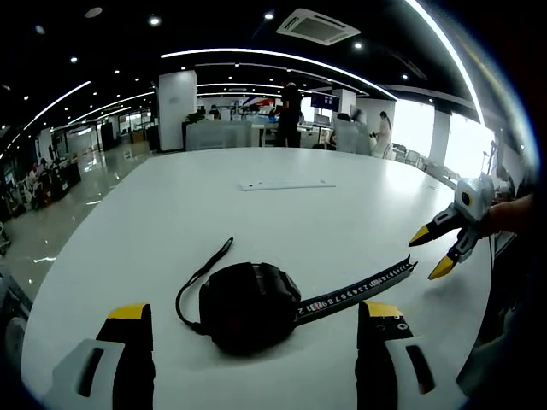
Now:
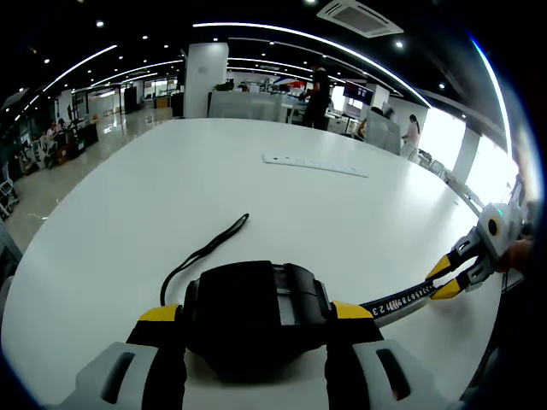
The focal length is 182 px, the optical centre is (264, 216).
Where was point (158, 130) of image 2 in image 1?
[143, 170]
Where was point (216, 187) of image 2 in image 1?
[204, 219]
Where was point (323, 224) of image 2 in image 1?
[294, 235]
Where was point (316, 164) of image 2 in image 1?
[287, 184]
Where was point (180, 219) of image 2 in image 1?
[181, 249]
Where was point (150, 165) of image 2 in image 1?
[145, 205]
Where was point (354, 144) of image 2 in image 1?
[323, 156]
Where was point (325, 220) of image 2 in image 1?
[295, 232]
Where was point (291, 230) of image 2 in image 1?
[267, 244]
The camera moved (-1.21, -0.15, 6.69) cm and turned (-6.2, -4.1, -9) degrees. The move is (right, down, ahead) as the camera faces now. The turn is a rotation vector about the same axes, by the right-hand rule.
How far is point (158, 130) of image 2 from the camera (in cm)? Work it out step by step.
Match in image 1: (143, 170)
Lens distortion: too large to triangulate
Depth ≈ 56.6 cm
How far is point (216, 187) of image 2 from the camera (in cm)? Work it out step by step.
Match in image 1: (204, 219)
Lens distortion: small
Corrected for the turn = (204, 219) rotated by (6.2, 4.1, 9) degrees = (220, 191)
Shift in x = 220 - 216 = 4 px, too small to triangulate
Depth ≈ 28.5 cm
